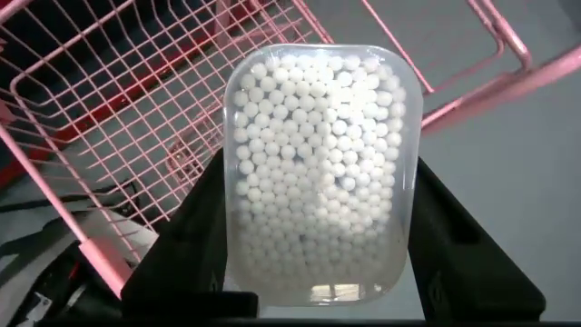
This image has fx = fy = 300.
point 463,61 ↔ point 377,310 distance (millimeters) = 958
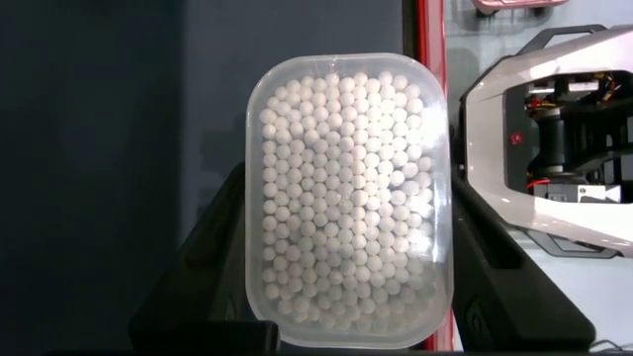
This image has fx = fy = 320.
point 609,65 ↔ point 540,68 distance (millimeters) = 142
